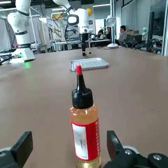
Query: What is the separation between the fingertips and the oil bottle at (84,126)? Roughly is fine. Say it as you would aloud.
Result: twenty-five millimetres
